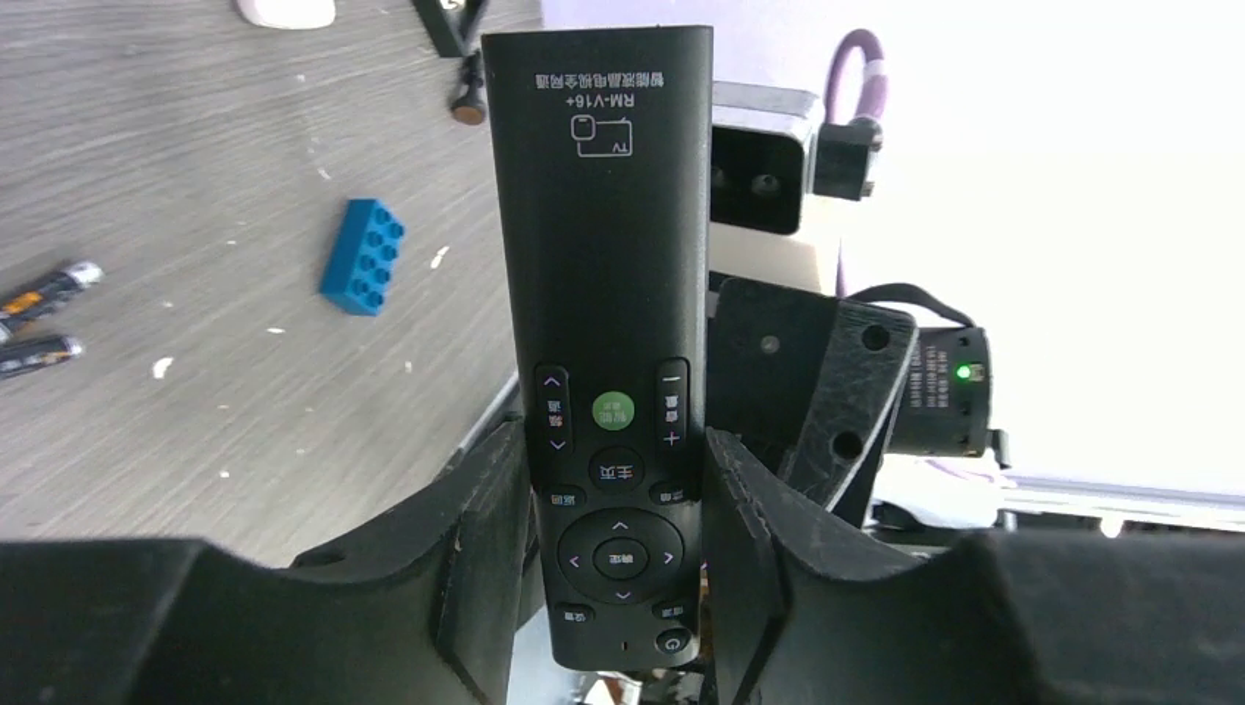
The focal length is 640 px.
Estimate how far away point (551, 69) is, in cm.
10.5
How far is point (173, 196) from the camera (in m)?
0.274
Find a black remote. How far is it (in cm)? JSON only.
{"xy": [598, 91], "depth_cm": 10.6}
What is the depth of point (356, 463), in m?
0.402
